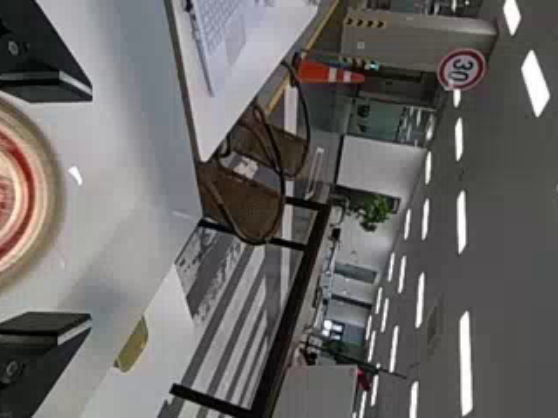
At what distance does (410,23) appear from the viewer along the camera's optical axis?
277.59 inches

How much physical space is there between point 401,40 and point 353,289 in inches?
214.82

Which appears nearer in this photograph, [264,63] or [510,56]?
[264,63]

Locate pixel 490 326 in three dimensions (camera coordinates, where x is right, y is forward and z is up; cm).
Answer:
(239.3, 437.1, -133.6)

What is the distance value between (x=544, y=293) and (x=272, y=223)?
2936 millimetres

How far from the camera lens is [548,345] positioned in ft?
10.433

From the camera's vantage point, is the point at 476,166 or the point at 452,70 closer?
the point at 452,70

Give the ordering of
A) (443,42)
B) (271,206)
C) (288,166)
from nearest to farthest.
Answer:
1. (271,206)
2. (288,166)
3. (443,42)

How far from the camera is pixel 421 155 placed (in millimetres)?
9746

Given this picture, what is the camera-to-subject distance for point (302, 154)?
6.949 feet

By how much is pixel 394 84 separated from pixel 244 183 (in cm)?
954.1

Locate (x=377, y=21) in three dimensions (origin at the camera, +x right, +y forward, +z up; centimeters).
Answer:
(185.8, 719.7, 355.8)

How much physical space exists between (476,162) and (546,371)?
150.46 inches

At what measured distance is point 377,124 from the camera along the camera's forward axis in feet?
32.912

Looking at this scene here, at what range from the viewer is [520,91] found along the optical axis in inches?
196.15

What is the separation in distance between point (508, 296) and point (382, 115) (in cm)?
688.4

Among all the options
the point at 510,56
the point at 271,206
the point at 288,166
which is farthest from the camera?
the point at 510,56

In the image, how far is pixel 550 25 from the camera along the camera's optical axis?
4.493m

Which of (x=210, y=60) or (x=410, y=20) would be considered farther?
(x=410, y=20)

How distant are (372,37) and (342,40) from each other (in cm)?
56.9

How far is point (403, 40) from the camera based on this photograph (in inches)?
283.69

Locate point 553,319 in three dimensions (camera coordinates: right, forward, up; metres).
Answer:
(2.247, 3.184, -0.910)

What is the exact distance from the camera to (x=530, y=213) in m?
3.961
